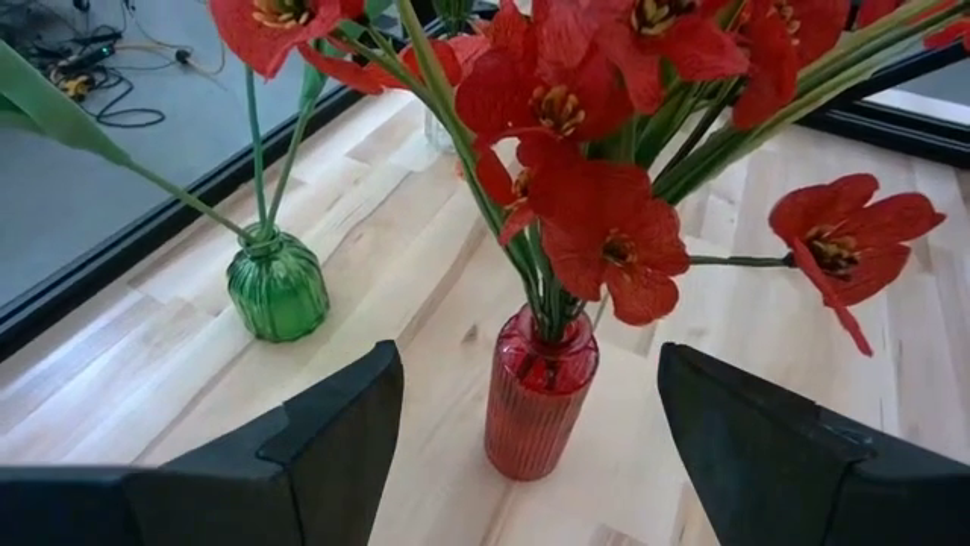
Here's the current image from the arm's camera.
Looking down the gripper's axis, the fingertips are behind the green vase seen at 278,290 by 9 inches.
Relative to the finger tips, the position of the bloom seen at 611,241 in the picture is higher.
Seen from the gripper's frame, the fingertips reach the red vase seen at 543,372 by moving 1 inch right, 3 inches down and 4 inches forward.
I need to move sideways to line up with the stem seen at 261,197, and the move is 6 inches left.
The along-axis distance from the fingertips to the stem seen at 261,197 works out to 9 inches.
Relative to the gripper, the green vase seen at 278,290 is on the left.
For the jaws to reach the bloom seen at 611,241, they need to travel 1 inch right, 1 inch up and 0 inches forward.
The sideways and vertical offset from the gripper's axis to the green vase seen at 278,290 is 6 inches left and 3 inches down.
